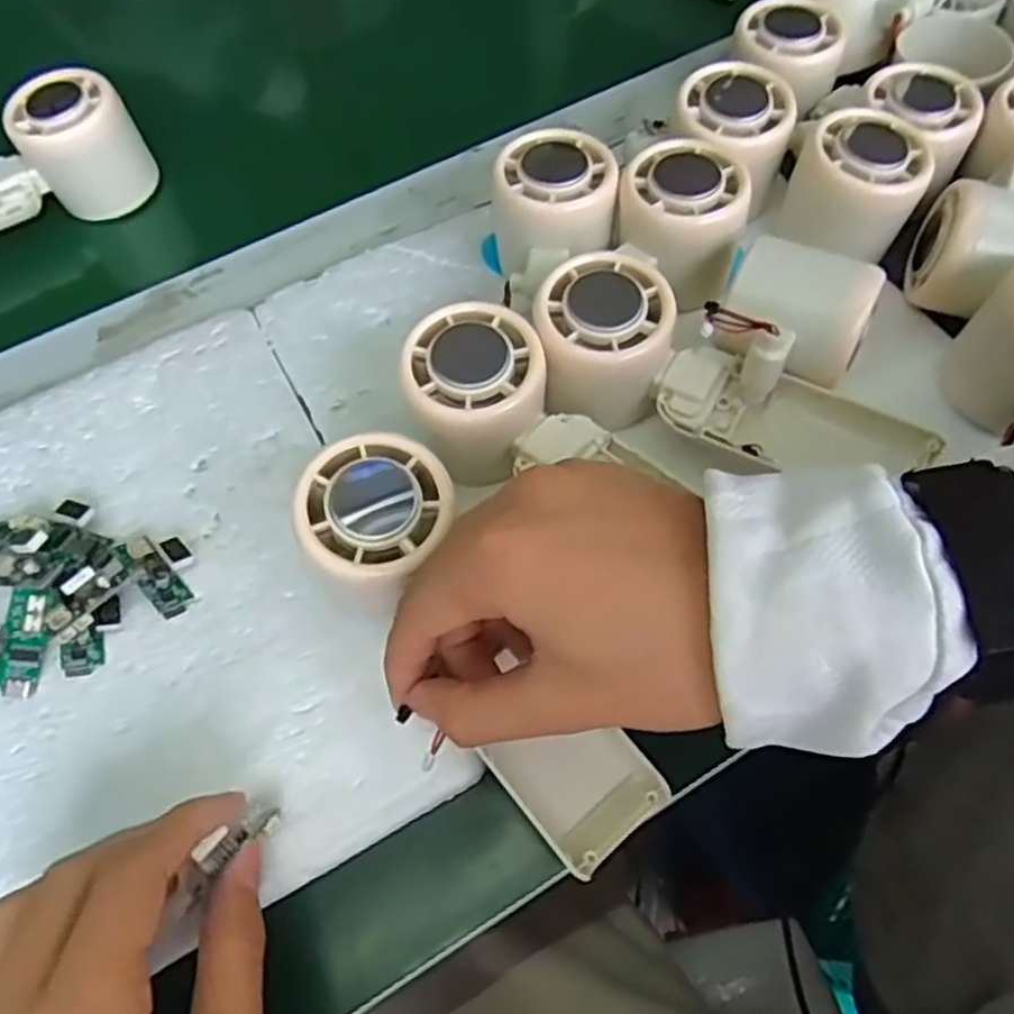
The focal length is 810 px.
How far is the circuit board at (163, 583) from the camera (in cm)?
32.3
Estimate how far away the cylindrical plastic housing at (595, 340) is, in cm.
33.2
